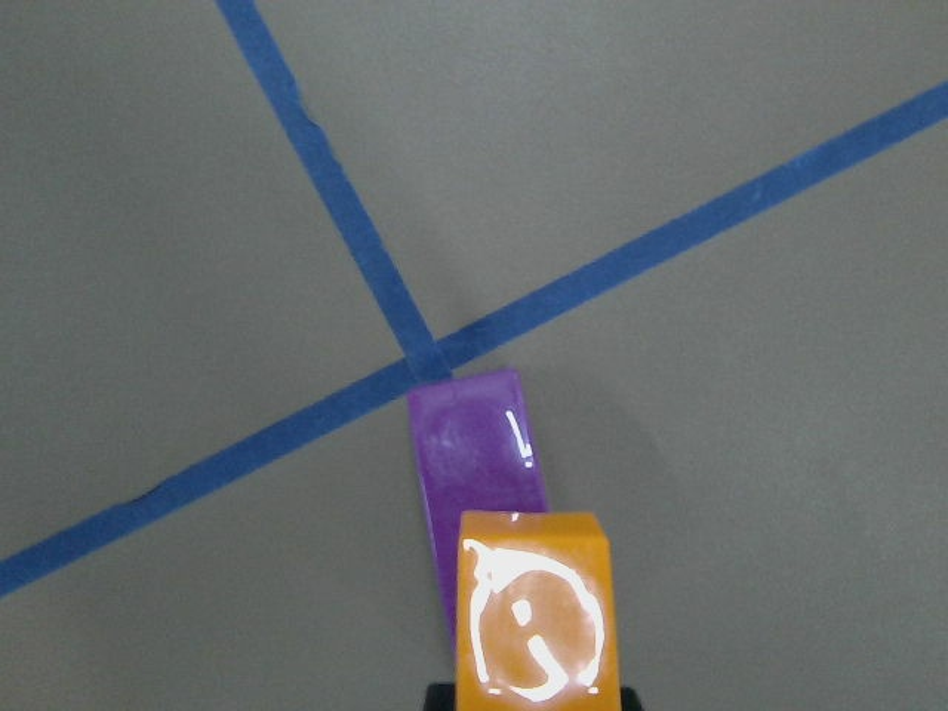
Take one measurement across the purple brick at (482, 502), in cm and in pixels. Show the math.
Actual size ≈ 3.2 cm
Opposite edges: (425, 514), (544, 491)
Size in the image = √((544 − 425)² + (514 − 491)²) = 121 px
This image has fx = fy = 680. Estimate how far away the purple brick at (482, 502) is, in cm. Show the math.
Depth = focal length × actual size ÷ size in the image = 680 × 3.2 ÷ 121 = 18.0 cm
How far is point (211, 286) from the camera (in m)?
0.205
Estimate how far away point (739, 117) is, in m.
0.201
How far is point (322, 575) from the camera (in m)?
0.207
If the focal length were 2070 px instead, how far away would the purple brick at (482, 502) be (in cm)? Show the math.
Depth = focal length × actual size ÷ size in the image = 2070 × 3.2 ÷ 121 = 54.7 cm
